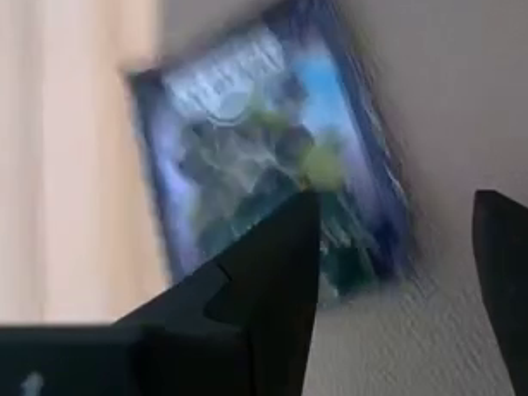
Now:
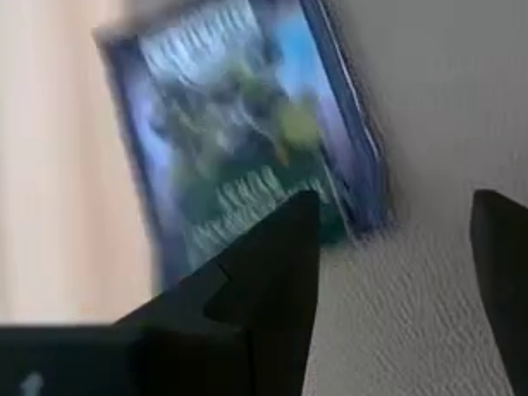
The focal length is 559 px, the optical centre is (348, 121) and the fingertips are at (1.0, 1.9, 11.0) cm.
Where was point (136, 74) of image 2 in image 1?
[159, 108]
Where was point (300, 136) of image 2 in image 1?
[323, 177]
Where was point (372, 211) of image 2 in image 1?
[398, 256]
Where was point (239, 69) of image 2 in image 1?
[262, 105]
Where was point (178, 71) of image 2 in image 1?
[199, 105]
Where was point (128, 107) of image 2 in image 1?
[150, 141]
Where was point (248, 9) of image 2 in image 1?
[275, 47]
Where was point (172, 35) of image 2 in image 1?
[197, 69]
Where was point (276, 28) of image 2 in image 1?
[300, 64]
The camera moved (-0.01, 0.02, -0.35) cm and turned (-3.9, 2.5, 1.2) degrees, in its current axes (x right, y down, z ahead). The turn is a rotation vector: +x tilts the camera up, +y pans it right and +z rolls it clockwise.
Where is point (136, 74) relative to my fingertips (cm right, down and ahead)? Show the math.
Match in image 1: (159, 108)
Lens distortion: small
Corrected for the turn = (159, 108) rotated by (3.9, -2.5, -1.2) degrees = (130, 74)
Parallax in x = 130 − 136 = -6 px, too small to triangulate
Depth ≈ 15.0 cm
Right of the camera = (x − centre x) × depth ÷ focal length = (136 − 348) × 15.0 ÷ 559 = -5.7 cm
Down from the camera = (y − centre y) × depth ÷ focal length = (74 − 121) × 15.0 ÷ 559 = -1.3 cm
From the fingertips = (right, down, depth) − fingertips = (-5.7, -1.3, 15.0) − (1.0, 1.9, 11.0) = (-6.7, -3.2, 4.0) cm
Between the fingers? no
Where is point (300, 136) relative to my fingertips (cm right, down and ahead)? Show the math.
Match in image 1: (323, 177)
Lens distortion: small
Corrected for the turn = (323, 177) rotated by (3.9, -2.5, -1.2) degrees = (299, 140)
Parallax in y = 140 − 136 = 4 px, too small to triangulate
Depth ≈ 13.2 cm
Right of the camera = (x − centre x) × depth ÷ focal length = (300 − 348) × 13.2 ÷ 559 = -1.1 cm
Down from the camera = (y − centre y) × depth ÷ focal length = (136 − 121) × 13.2 ÷ 559 = 0.4 cm
From the fingertips = (right, down, depth) − fingertips = (-1.1, 0.4, 13.2) − (1.0, 1.9, 11.0) = (-2.1, -1.5, 2.2) cm
Between the fingers? no
